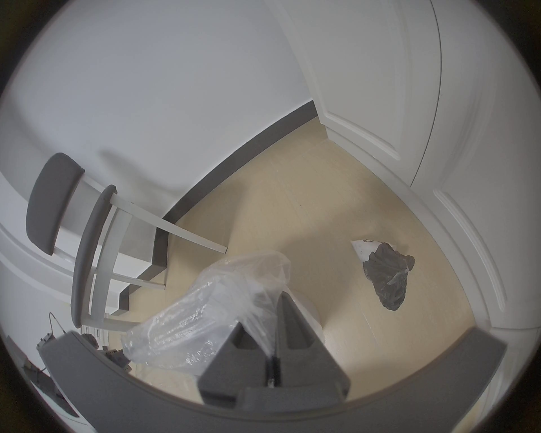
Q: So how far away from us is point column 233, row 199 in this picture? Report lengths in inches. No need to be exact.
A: roughly 26 in
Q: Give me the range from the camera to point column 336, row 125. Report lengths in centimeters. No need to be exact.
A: roughly 39 cm
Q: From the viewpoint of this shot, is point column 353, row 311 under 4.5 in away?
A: nope
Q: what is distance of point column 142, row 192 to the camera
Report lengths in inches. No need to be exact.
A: roughly 24 in
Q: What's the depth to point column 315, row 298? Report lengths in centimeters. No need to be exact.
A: roughly 34 cm
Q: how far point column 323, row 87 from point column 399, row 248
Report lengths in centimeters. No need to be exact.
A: roughly 48 cm
